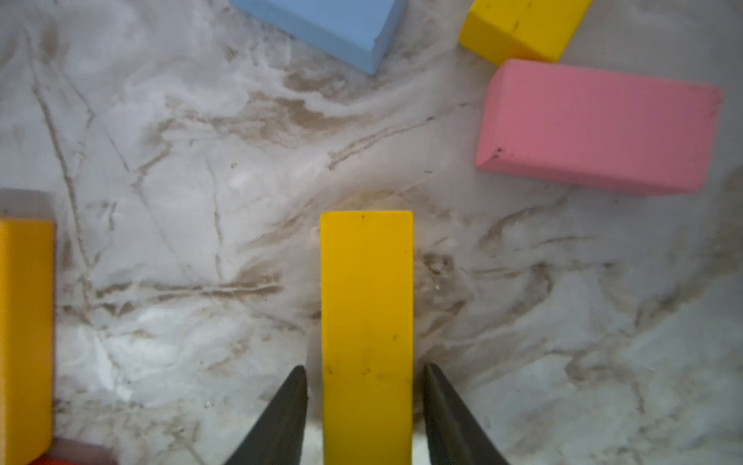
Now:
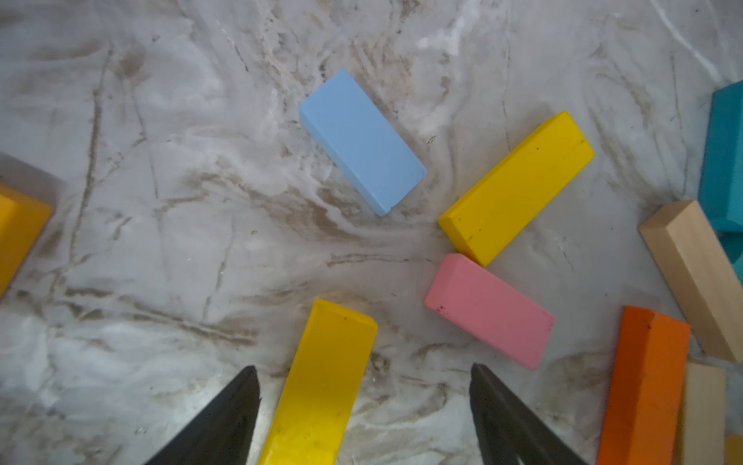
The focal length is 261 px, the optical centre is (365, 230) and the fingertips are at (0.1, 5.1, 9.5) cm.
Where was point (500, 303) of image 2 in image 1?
[602, 103]
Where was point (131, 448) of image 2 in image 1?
[207, 422]
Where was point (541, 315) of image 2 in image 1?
[690, 93]
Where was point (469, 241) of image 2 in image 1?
[515, 31]
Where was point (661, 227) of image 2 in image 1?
out of view
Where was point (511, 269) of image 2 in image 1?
[607, 59]
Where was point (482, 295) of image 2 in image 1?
[565, 103]
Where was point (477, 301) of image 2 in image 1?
[559, 116]
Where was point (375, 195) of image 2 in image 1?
[354, 38]
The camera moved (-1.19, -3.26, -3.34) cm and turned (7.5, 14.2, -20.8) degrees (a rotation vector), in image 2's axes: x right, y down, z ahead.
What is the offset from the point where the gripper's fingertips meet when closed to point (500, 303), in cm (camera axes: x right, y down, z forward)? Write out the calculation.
Same point in image 1: (602, 103)
Lens distortion: small, but non-square pixels can throw off triangulation
Depth by eye: about 12.5 cm
Right of the camera: about 6.4 cm
Down from the camera: about 3.2 cm
From the fingertips = (right, down, depth) - fingertips = (6.4, 3.2, 12.5) - (0.1, 5.1, 9.5) = (6.3, -1.9, 3.0) cm
Would closing now pinch that exact spot? no
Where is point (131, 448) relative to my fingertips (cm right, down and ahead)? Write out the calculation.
Same point in image 1: (207, 422)
Lens distortion: small
With the camera's turn undone = (207, 422) rotated by (-7.5, -14.2, 20.8) degrees = (-26, 431)
Parallax in x = -26 - 131 = -157 px
Pixels from centre = -26 - 365 = -391 px
Depth = (focal length * move right - pixels from centre * move ahead) / parallax = (261 * (-1.19) - (-391) * (-3.34)) / (-157) = (-310.59 - 1305.94) / (-157) = -1616.53 / (-157) = 10.3 cm
Right of the camera: about -9.3 cm
Down from the camera: about 8.0 cm
From the fingertips = (right, down, depth) - fingertips = (-9.3, 8.0, 10.3) - (0.1, 5.1, 9.5) = (-9.4, 2.9, 0.8) cm
Would closing now pinch that exact spot? no
